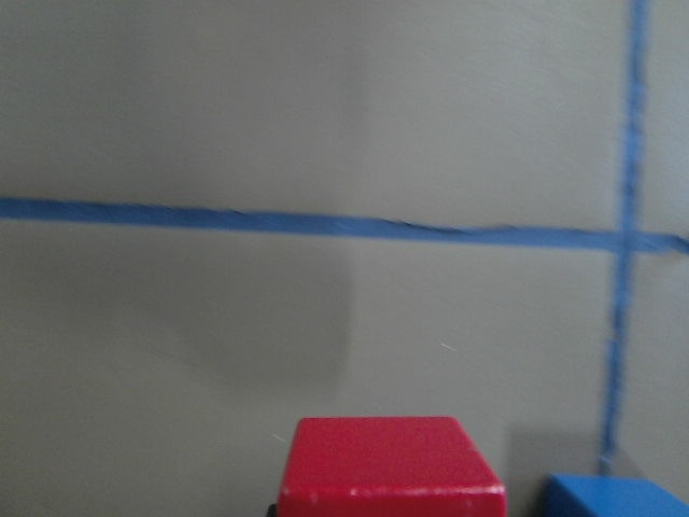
**Question:** Check: pixel (530,260) nearer than 10cm to camera? Return JSON.
**Answer:** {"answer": false}

**Question:** what depth is pixel (334,307) at
I need it in cm. No need to be exact. Return JSON.
**Answer:** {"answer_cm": 24}

**Question:** What's the spatial distance between pixel (89,310) and pixel (145,234)? I need it in cm. No need to be exact. Return JSON.
**Answer:** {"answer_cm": 4}

